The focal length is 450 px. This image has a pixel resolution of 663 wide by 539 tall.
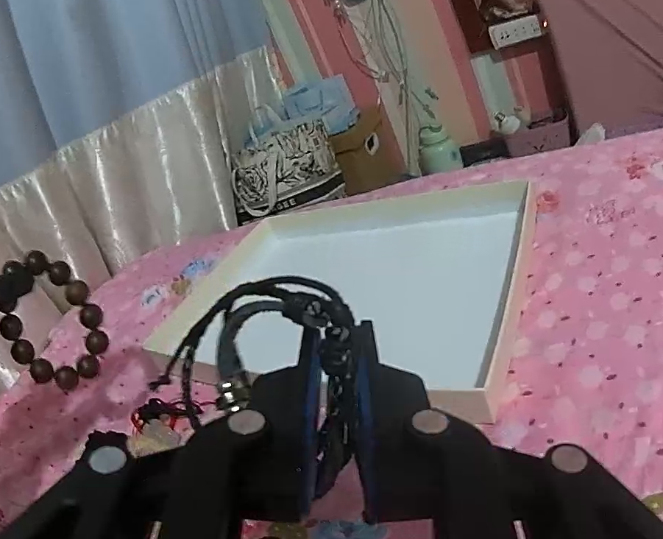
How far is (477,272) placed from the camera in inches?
14.20

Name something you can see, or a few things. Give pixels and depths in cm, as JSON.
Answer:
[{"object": "tray", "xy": [511, 300], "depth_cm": 27.5}]

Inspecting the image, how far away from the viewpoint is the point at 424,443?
0.246ft

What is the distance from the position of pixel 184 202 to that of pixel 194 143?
0.122 metres

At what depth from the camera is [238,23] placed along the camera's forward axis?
1.141m

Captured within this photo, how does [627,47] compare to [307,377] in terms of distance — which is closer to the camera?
[307,377]

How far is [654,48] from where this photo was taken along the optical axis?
32.35 inches

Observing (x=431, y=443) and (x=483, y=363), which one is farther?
(x=483, y=363)

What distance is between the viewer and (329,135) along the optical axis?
3.539 feet

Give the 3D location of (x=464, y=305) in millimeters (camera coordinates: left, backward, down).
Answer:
(-101, -335, 28)

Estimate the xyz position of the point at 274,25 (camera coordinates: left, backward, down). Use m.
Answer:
(0.176, -1.218, -0.730)

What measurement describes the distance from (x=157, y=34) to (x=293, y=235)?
1.806ft

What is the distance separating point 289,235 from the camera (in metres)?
0.542

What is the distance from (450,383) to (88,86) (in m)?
0.742

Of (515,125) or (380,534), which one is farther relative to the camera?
(515,125)

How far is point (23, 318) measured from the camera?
57.4cm

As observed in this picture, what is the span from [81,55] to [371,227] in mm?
598

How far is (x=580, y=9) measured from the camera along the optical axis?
0.854 m
